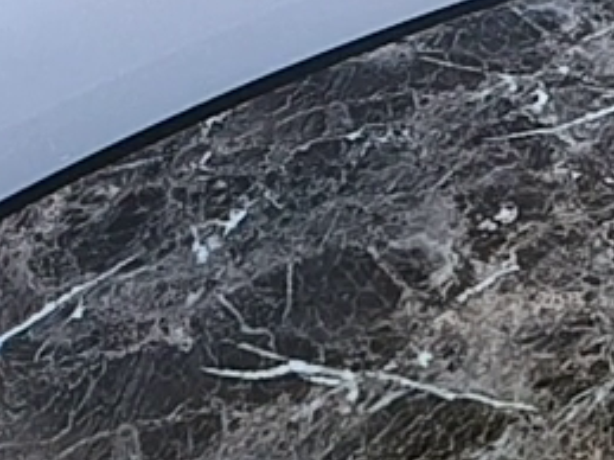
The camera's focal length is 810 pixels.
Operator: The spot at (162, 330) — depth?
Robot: Measured from the camera, the spot at (162, 330) is 43.3 cm away.
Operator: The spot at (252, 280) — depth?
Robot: Measured from the camera, the spot at (252, 280) is 44.8 cm away.
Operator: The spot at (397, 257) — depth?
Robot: Measured from the camera, the spot at (397, 257) is 45.1 cm away.
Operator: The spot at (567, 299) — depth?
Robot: Measured from the camera, the spot at (567, 299) is 42.6 cm away.
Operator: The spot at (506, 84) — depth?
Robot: Measured from the camera, the spot at (506, 84) is 53.6 cm away.
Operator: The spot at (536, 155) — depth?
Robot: Measured from the camera, the spot at (536, 155) is 49.4 cm away.
